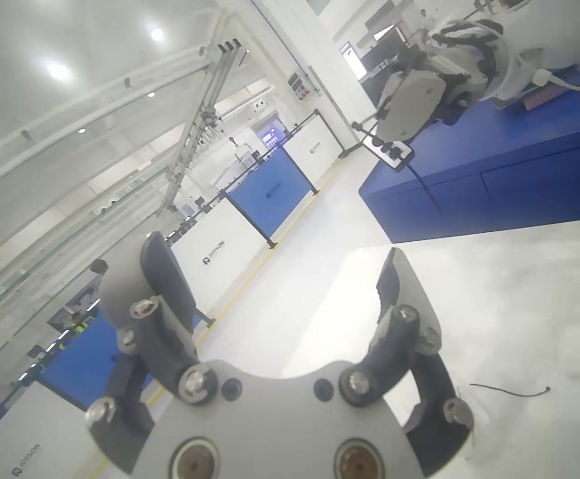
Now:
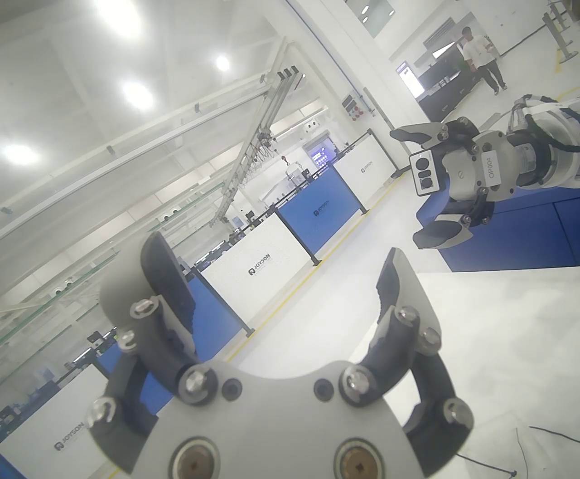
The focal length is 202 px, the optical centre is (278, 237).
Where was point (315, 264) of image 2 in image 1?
[271, 247]
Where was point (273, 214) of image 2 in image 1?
[224, 198]
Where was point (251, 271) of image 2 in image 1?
[205, 260]
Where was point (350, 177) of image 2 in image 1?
[300, 158]
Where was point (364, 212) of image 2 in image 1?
[315, 193]
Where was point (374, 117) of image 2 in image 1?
[319, 97]
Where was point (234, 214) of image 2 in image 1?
[184, 201]
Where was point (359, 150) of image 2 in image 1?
[307, 130]
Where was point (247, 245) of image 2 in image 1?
[199, 233]
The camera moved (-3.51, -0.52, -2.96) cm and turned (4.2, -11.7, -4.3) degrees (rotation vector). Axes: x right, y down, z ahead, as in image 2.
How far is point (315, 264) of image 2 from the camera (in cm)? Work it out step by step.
Match in image 1: (271, 247)
Lens distortion: small
Corrected for the turn = (271, 247) rotated by (-4.2, 11.7, 4.3) degrees = (311, 263)
Disparity in x = 311 − 315 = -4 px, too small to triangulate
Estimated depth ≈ 283.7 cm
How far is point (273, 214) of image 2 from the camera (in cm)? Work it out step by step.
Match in image 1: (224, 198)
Lens distortion: small
Corrected for the turn = (224, 198) rotated by (-4.2, 11.7, 4.3) degrees = (269, 212)
Disparity in x = 269 − 273 = -4 px, too small to triangulate
Estimated depth ≈ 281.3 cm
